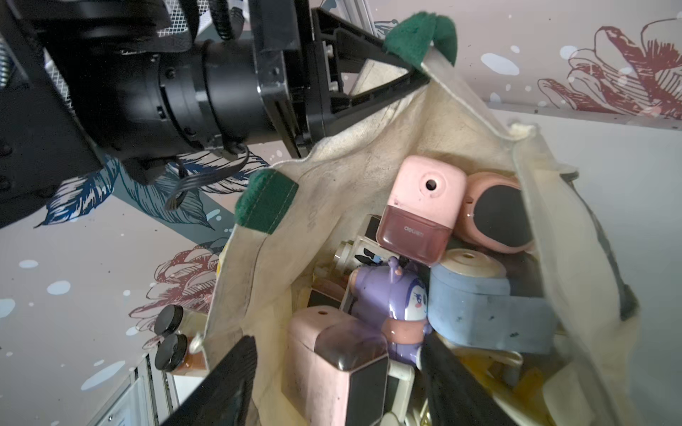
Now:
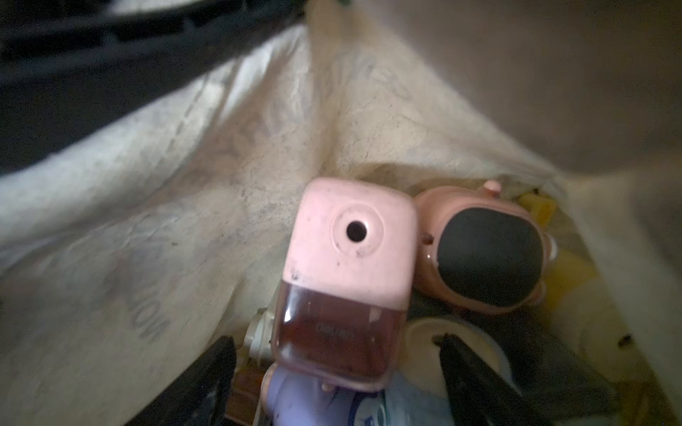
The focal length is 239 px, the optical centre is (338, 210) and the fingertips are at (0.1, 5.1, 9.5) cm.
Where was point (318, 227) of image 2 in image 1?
[411, 179]
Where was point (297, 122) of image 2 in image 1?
[409, 124]
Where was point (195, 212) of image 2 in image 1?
[348, 165]
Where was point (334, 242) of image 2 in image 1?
[418, 188]
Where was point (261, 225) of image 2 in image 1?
[367, 180]
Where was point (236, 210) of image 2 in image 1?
[361, 168]
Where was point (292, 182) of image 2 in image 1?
[394, 156]
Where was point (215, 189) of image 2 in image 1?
[360, 154]
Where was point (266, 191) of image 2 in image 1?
[379, 159]
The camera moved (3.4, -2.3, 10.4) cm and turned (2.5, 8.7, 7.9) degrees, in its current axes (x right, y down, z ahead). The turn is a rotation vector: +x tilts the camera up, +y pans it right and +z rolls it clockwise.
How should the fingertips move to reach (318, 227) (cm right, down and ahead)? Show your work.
Same point in image 1: (411, 179)
Lens distortion: small
With the camera's turn undone = (411, 179) rotated by (-2.5, -8.7, -7.9) degrees = (369, 183)
Shift in x = 369 - 318 = 51 px
Pixels from centre = 369 - 338 = 31 px
Depth = (focal length * move right - pixels from centre * move ahead) / shift = (239 * 3.4 - 31 * 10.4) / 51 = (812.6 - 322.4) / 51 = 490.2 / 51 = 9.6 cm
Right of the camera = (x - centre x) * depth / focal length = (318 - 338) * 9.6 / 239 = -0.8 cm
Down from the camera = (y - centre y) * depth / focal length = (227 - 210) * 9.6 / 239 = 0.7 cm
Offset = (right, down, depth) - fingertips = (-0.8, 0.7, 9.6) - (0.1, 5.1, 9.5) = (-0.9, -4.4, 0.1) cm
Would the fingertips close on that exact spot? no
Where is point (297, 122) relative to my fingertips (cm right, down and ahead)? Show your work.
Same point in image 1: (409, 124)
Lens distortion: small
With the camera's turn undone = (409, 124) rotated by (-2.5, -8.7, -7.9) degrees = (359, 132)
Shift in x = 359 - 297 = 62 px
Pixels from centre = 359 - 338 = 21 px
Depth = (focal length * move right - pixels from centre * move ahead) / shift = (239 * 3.4 - 21 * 10.4) / 62 = (812.6 - 218.4) / 62 = 594.2 / 62 = 9.6 cm
Right of the camera: about -1.7 cm
Down from the camera: about -3.3 cm
Offset = (right, down, depth) - fingertips = (-1.7, -3.3, 9.6) - (0.1, 5.1, 9.5) = (-1.8, -8.4, 0.1) cm
Would the fingertips close on that exact spot? no
